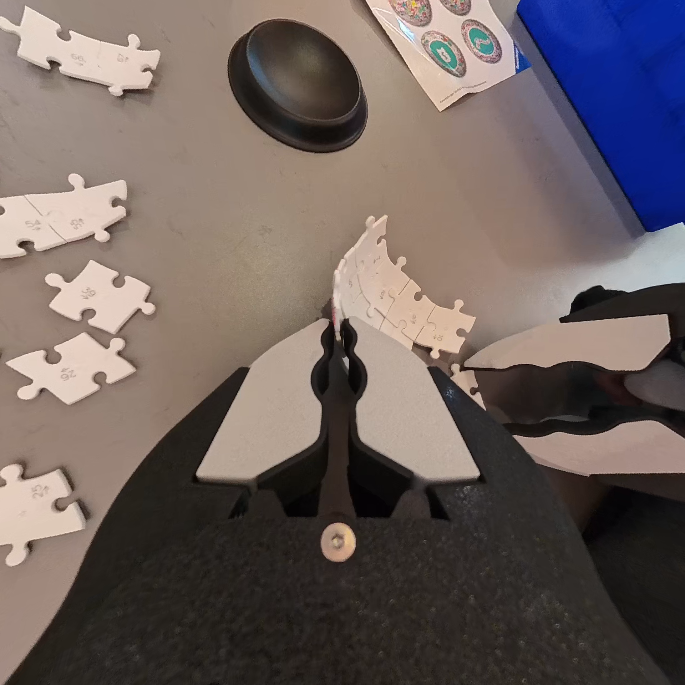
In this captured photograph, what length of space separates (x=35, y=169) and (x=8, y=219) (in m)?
0.029

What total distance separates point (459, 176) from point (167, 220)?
0.206 meters

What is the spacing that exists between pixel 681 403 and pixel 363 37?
31.1cm

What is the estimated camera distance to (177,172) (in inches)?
6.07

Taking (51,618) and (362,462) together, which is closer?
(362,462)

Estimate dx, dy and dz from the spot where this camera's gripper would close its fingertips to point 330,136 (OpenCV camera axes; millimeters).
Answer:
(-6, -121, 39)

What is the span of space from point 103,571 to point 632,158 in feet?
1.457

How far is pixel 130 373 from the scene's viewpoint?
0.420ft

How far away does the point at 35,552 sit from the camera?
0.110 metres

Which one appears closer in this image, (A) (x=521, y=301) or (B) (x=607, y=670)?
(B) (x=607, y=670)

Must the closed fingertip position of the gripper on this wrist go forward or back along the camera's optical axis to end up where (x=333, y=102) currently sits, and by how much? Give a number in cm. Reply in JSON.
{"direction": "forward", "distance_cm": 3.8}

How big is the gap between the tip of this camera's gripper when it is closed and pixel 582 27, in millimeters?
367

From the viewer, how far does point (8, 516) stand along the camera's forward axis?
0.108 m

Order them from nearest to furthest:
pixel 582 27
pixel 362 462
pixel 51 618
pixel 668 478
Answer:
1. pixel 362 462
2. pixel 51 618
3. pixel 668 478
4. pixel 582 27

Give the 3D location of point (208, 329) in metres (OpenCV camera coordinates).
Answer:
(-0.068, -0.006, 0.145)

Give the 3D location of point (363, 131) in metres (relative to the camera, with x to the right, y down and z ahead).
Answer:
(0.015, -0.147, 0.200)

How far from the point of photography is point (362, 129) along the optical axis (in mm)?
197

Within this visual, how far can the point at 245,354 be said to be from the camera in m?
0.149

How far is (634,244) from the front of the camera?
28.3cm

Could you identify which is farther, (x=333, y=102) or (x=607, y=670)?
(x=333, y=102)

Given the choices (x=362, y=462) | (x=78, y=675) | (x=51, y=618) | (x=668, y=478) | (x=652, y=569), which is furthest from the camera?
(x=652, y=569)

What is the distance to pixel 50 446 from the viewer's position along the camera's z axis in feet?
0.385

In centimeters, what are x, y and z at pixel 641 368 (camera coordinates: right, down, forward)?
(14.4, 1.2, 13.9)

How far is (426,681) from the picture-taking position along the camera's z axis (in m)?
0.036

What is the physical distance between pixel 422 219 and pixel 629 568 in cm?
24.7

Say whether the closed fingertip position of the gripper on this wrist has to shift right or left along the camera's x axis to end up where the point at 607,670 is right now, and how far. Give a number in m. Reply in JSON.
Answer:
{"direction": "right", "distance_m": 0.035}

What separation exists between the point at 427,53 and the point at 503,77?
0.280 ft
